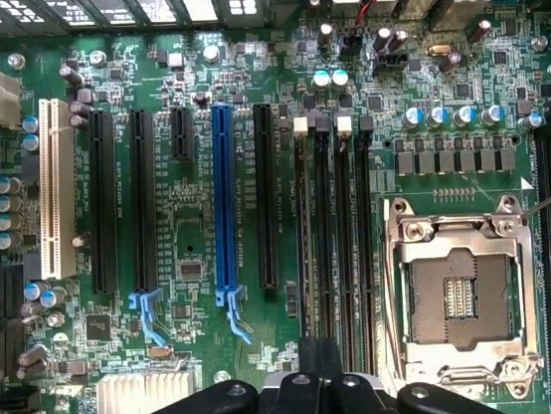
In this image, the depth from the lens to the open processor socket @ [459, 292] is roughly 193 mm.
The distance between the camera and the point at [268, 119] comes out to 190 mm.
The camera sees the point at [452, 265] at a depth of 193 mm.
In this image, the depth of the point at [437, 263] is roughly 193 mm.
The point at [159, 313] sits 198 mm from the camera.
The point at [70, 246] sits 192 mm from the camera.
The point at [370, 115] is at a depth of 198 mm.
